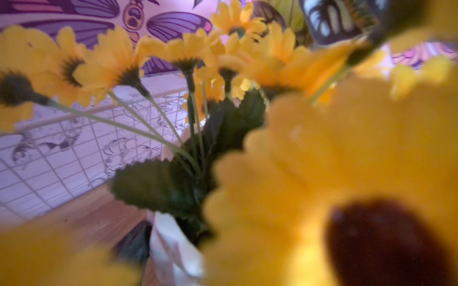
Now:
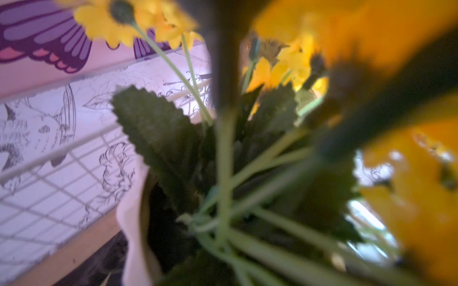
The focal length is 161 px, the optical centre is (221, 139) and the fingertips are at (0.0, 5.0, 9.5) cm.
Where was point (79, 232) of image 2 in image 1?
[88, 191]
